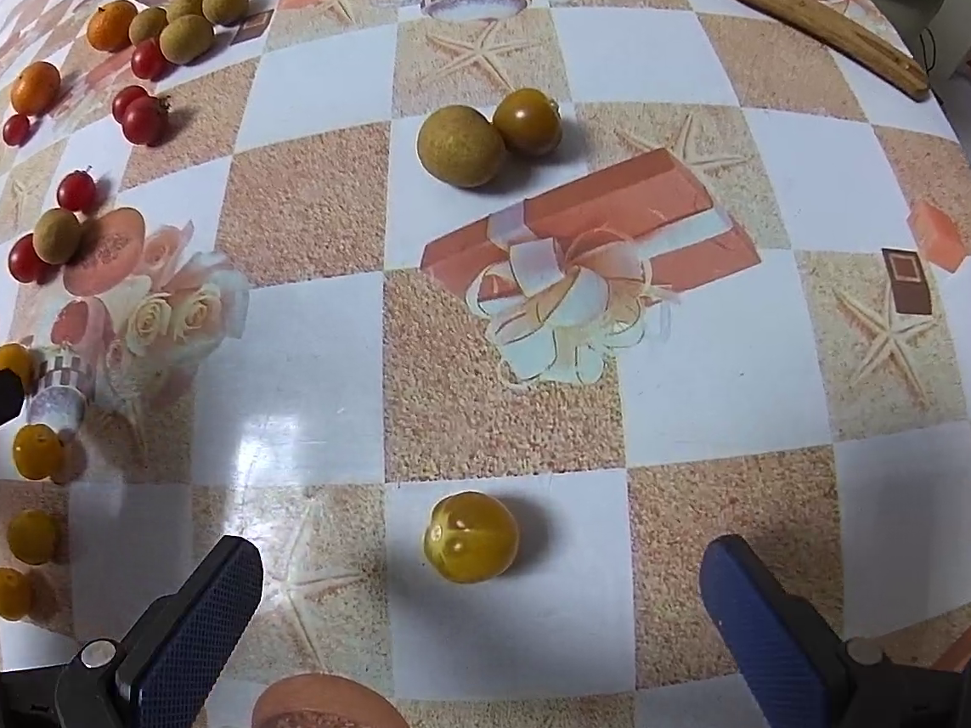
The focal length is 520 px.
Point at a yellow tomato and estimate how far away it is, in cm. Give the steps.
Position in the image: (471, 534)
Opposite edges: (424, 537), (518, 537)
Size in pixels = 518 - 424 = 94 px
True size ≈ 2.2 cm
Depth = focal length · true size / size in pixels = 520 · 2.2 / 94 = 12.2 cm
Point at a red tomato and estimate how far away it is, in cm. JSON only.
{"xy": [78, 186], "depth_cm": 17.1}
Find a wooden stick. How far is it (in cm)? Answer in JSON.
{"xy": [787, 5], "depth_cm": 15.8}
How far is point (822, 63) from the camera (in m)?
0.160
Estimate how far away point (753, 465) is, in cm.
13.1
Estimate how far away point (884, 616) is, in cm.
11.3
